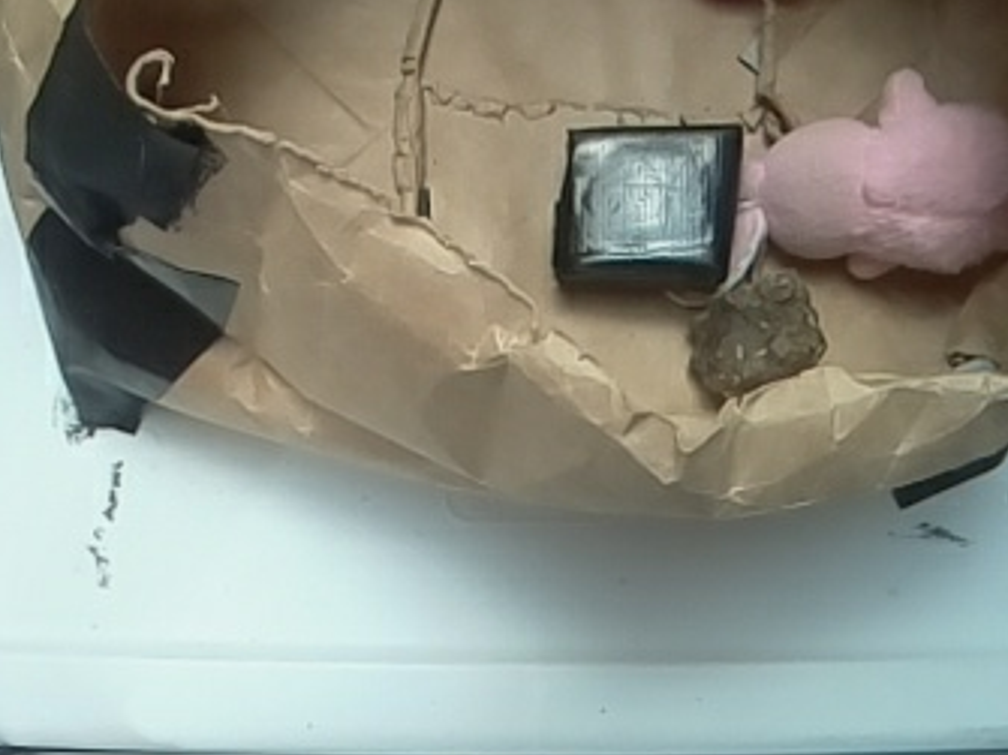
1. Would the black box go between two walls 8 centimeters apart? Reply YES or NO.
YES
2. What's the camera's distance to the pink plush toy? Use a full sentence.
The estimated depth of the pink plush toy from the camera is 25.2 centimeters.
3. Estimate the camera's range to the white tray. Use a full sentence.
The white tray lies at roughly 29.2 centimeters from the camera.
